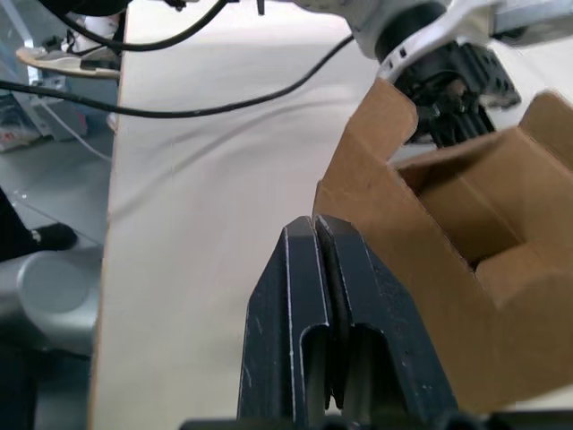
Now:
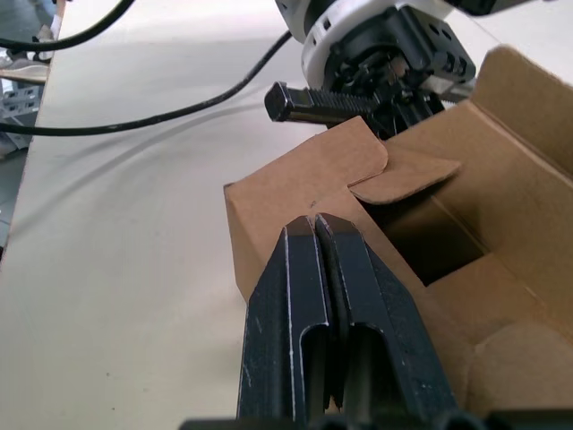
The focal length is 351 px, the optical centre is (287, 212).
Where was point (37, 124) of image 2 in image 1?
[121, 116]
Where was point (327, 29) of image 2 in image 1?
[403, 56]
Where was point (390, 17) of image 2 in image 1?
[454, 51]
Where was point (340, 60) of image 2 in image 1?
[413, 81]
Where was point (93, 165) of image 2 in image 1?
[176, 155]
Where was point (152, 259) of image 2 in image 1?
[237, 236]
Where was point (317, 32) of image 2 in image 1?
[394, 58]
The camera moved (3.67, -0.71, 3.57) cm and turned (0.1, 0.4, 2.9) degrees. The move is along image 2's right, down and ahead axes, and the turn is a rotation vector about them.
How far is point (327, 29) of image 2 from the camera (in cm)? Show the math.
Match in image 1: (403, 56)
Lens distortion: small
Corrected for the turn = (403, 56) rotated by (-0.1, -0.4, -2.9) degrees = (392, 51)
Disparity in x = 392 - 327 = 65 px
Pixels from centre = 392 - 287 = 105 px
Depth = (focal length · move right - pixels from centre · move ahead) / disparity = (351 · 3.67 - 105 · 3.57) / 65 = (1288.17 - 374.85) / 65 = 913.32 / 65 = 14.1 cm
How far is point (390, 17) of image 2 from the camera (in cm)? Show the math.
Match in image 1: (454, 51)
Lens distortion: small
Corrected for the turn = (454, 51) rotated by (-0.1, -0.4, -2.9) degrees = (443, 44)
Disparity in x = 443 - 390 = 53 px
Pixels from centre = 443 - 287 = 156 px
Depth = (focal length · move right - pixels from centre · move ahead) / disparity = (351 · 3.67 - 156 · 3.57) / 53 = (1288.17 - 556.92) / 53 = 731.25 / 53 = 13.8 cm
